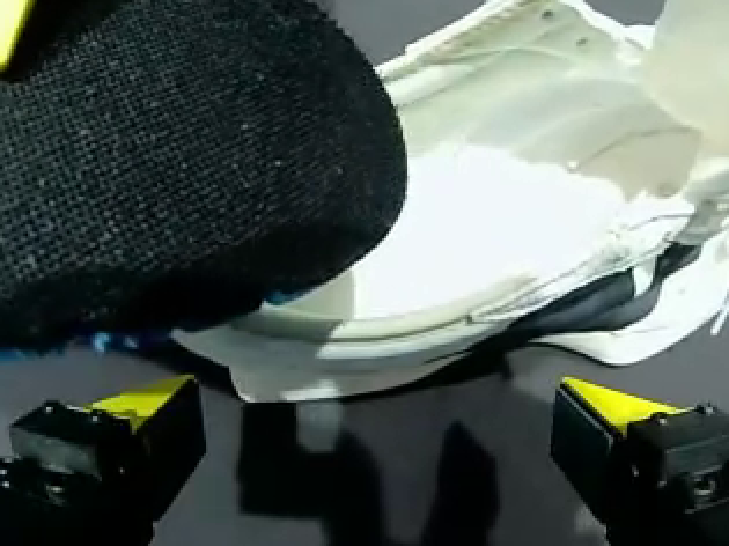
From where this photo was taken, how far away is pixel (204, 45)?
0.07 m
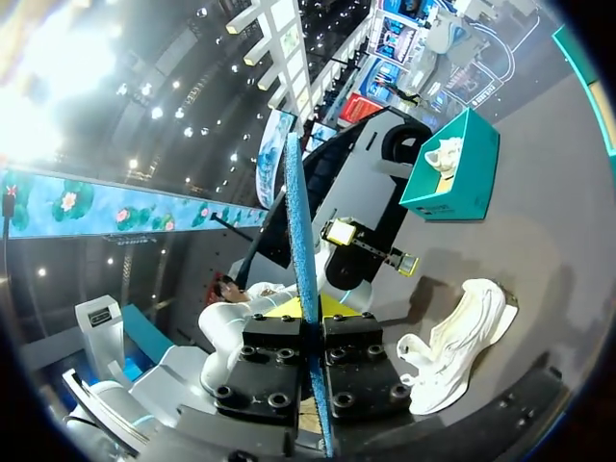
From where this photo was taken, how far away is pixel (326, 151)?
2.76 m
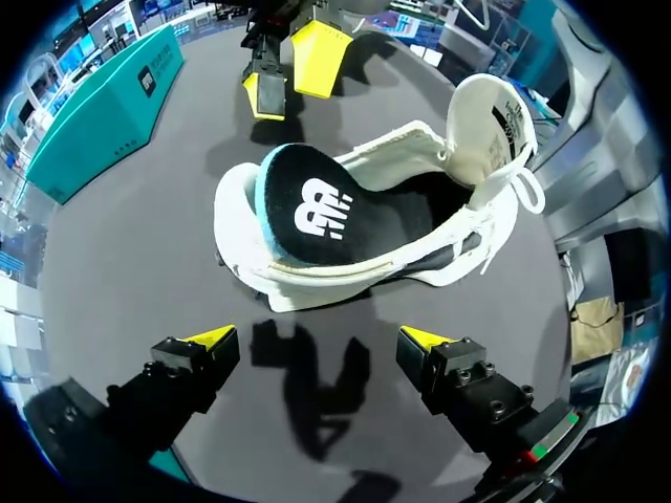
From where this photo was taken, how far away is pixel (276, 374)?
0.17 m
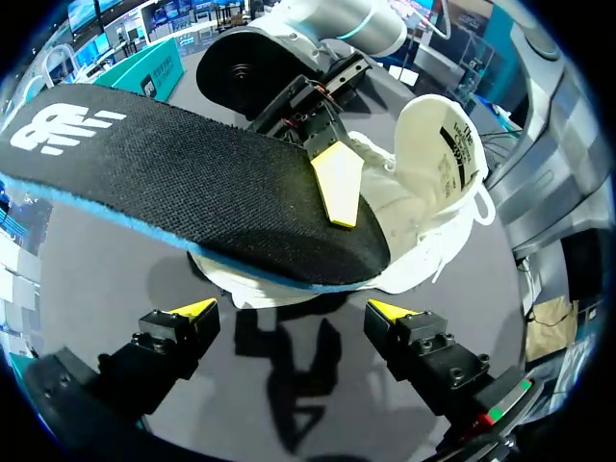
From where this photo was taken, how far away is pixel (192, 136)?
0.06 m
